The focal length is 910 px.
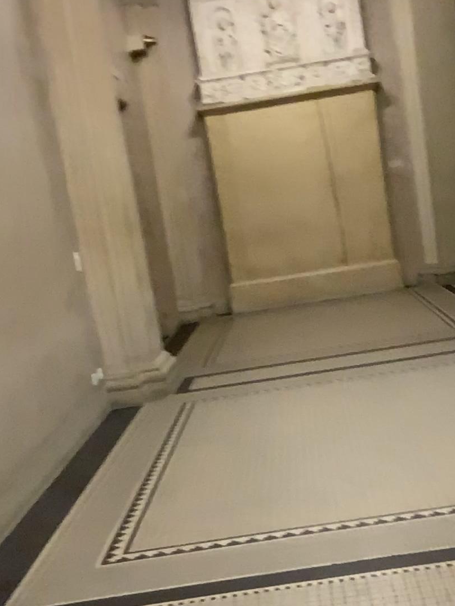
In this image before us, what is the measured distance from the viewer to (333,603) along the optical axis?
3.10 metres

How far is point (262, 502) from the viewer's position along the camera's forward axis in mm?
4243

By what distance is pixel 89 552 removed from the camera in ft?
13.0

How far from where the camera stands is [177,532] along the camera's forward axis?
4.04 metres
